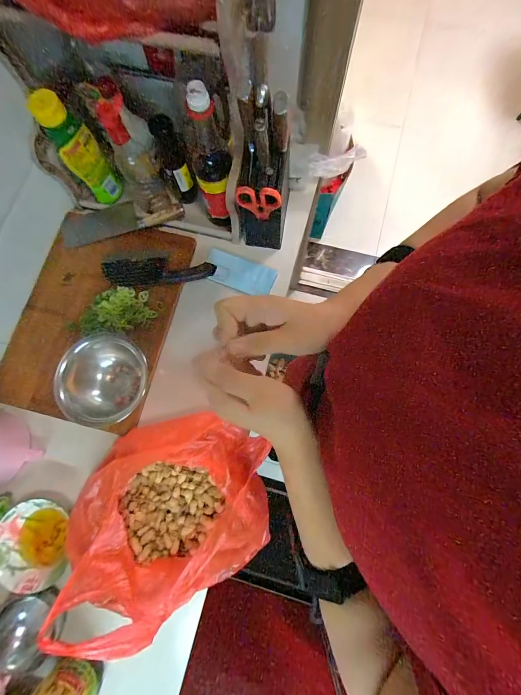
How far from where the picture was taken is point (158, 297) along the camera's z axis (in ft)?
2.127

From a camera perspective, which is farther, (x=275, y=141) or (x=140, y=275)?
(x=140, y=275)

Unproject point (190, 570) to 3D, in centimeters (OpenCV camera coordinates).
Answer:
(-10.4, 32.9, 43.6)

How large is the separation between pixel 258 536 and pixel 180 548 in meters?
0.140

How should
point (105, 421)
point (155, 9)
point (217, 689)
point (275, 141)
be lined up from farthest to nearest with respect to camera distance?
point (217, 689), point (105, 421), point (275, 141), point (155, 9)

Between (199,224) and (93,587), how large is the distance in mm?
693

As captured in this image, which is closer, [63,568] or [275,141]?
[275,141]

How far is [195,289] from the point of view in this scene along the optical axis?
2.131 ft

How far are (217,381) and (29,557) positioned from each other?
613 mm

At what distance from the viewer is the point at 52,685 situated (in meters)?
0.460

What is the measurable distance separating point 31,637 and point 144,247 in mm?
768

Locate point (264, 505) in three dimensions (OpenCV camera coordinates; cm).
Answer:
(0.6, 26.9, 50.5)

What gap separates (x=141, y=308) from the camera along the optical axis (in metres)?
0.641

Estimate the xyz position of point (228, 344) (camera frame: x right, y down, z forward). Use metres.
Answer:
(-0.028, -0.003, 0.259)

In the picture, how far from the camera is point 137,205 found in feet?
2.248

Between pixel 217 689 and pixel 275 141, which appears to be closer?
pixel 275 141

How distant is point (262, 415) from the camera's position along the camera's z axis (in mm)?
257

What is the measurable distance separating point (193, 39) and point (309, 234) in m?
1.218

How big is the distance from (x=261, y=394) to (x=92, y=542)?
40.7cm

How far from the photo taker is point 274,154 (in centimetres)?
49.1

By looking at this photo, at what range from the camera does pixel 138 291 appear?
25.46 inches

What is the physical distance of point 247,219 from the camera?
620 millimetres

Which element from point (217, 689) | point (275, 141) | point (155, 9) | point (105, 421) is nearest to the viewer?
point (155, 9)
